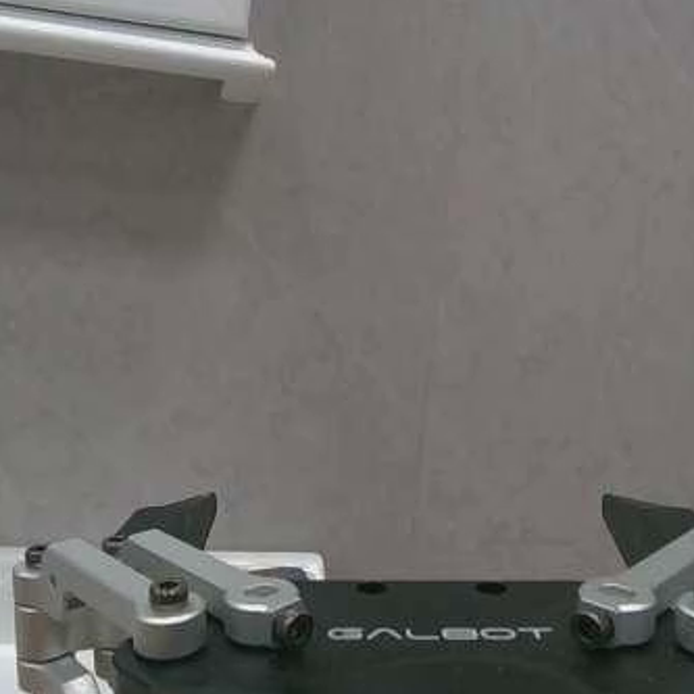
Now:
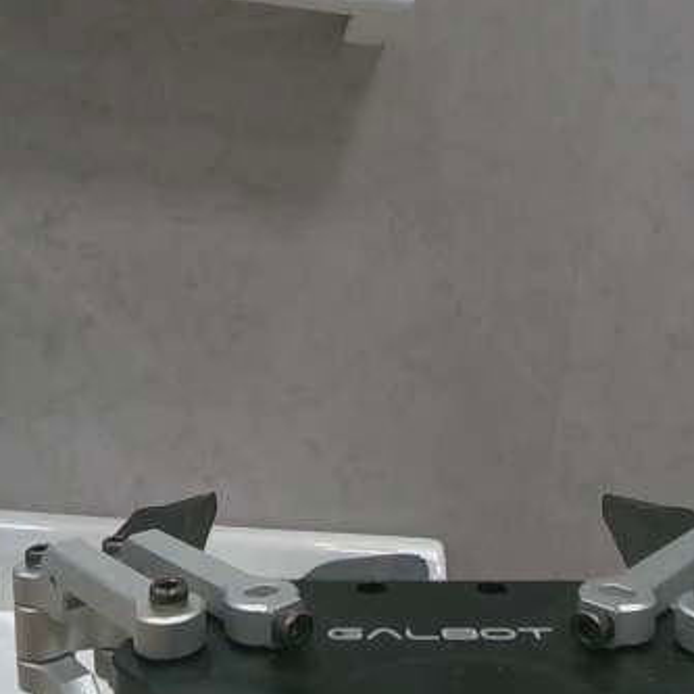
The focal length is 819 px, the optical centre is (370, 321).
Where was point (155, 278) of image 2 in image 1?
[45, 317]
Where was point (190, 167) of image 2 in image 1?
[78, 214]
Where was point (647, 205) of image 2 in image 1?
[496, 244]
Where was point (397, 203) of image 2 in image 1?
[272, 245]
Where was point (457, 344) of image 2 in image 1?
[331, 373]
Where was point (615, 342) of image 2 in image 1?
[474, 367]
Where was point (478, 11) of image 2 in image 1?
[341, 74]
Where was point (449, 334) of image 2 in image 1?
[323, 363]
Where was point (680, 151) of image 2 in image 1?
[523, 196]
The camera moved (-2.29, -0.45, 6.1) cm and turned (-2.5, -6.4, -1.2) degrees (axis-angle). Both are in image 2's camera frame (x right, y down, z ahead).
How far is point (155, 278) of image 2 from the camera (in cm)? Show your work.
Match in image 1: (45, 317)
Lens distortion: small
Corrected for the turn = (45, 317) rotated by (2.5, 6.4, 1.2) degrees = (147, 276)
Shift in x = 147 - 155 = -8 px, too small to triangulate
Depth by eye ~ 58.3 cm
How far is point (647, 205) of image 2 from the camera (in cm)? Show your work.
Match in image 1: (496, 244)
Lens distortion: small
Corrected for the turn = (496, 244) rotated by (2.5, 6.4, 1.2) degrees = (595, 209)
Shift in x = 595 - 647 = -52 px
Pixels from centre = 595 - 370 = 225 px
Depth = (focal length * move right - pixels from centre * move ahead) / shift = (819 * (-2.29) - 225 * 6.1) / (-52) = (-1875.51 - 1372.5) / (-52) = -3248.01 / (-52) = 62.5 cm
